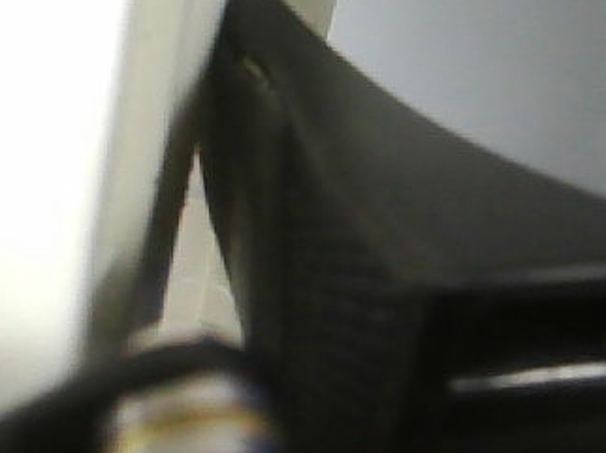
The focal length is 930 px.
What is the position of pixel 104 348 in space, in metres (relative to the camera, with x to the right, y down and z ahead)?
(-0.017, 0.010, 0.083)

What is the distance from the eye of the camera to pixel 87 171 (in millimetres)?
71

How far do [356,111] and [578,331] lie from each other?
3.2 cm

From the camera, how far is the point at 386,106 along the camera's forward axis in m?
0.09

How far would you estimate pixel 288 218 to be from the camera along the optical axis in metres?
0.09

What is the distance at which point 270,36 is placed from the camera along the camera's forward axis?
0.340 feet

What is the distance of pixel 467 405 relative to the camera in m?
0.06

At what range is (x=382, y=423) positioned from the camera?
0.06 m

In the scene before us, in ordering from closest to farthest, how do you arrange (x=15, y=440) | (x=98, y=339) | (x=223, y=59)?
(x=15, y=440), (x=98, y=339), (x=223, y=59)

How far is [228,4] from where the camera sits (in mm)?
111

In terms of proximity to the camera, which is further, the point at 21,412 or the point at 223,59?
the point at 223,59

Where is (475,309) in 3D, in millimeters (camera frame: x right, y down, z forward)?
(10, 5, 57)

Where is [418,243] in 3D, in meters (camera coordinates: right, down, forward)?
(0.008, 0.001, 0.062)

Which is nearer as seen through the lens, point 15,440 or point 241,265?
point 15,440

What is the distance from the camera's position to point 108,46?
0.225ft

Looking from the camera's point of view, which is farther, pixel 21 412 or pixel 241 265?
pixel 241 265

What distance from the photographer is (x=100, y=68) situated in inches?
2.71

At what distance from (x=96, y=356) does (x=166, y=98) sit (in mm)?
26

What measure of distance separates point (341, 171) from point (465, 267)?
0.02 m

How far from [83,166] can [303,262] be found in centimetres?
2.1

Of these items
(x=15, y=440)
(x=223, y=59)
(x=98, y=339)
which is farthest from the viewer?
(x=223, y=59)
